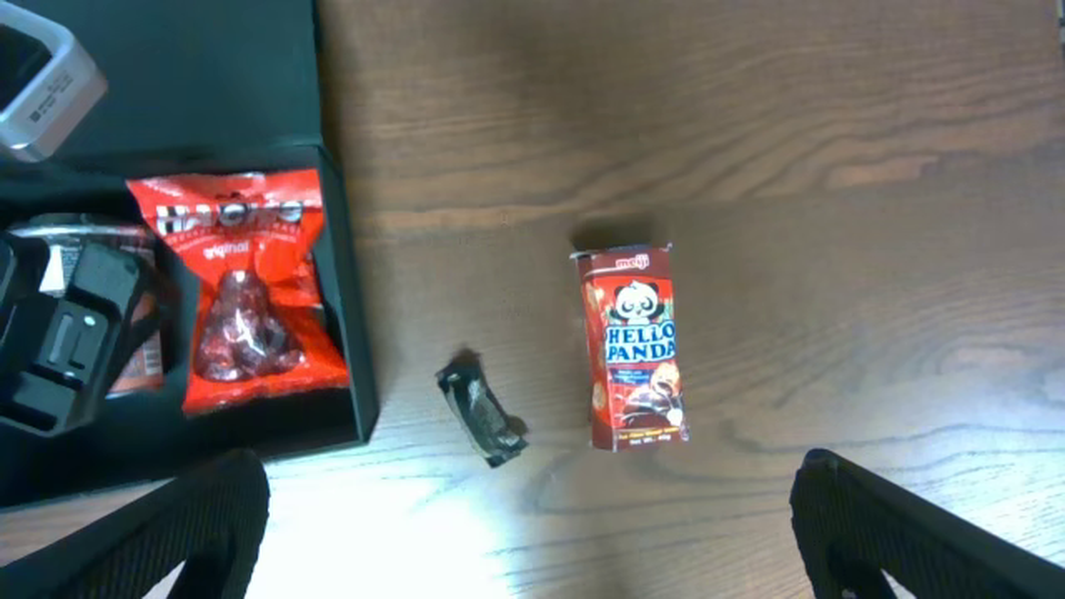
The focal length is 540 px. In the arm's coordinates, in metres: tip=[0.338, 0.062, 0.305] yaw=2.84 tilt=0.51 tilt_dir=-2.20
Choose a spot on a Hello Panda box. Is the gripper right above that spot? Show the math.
Hello Panda box: at (626, 283)
Going straight down, the gripper lands at: (455, 364)
Offset right in the image ≈ 0.116 m
Offset up in the image ≈ 0.059 m
Image right, in the arm's axes = (cos(yaw), sin(yaw)) = (cos(2.84), sin(2.84)) = (-0.955, 0.297)
Image up, in the arm's axes = (-sin(yaw), cos(yaw)) = (-0.297, -0.955)
Move = offset right × image right + offset up × image up = 0.116 × (-0.955, 0.297) + 0.059 × (-0.297, -0.955) = (-0.128, -0.022) m
Goal = tip + move = (0.338, 0.062) + (-0.128, -0.022) = (0.210, 0.040) m
Length of the move = √((-0.128)² + (-0.022)²) = 0.130 m
Lined up (within 0.02 m)? 0.130 ≥ 0.02, so no
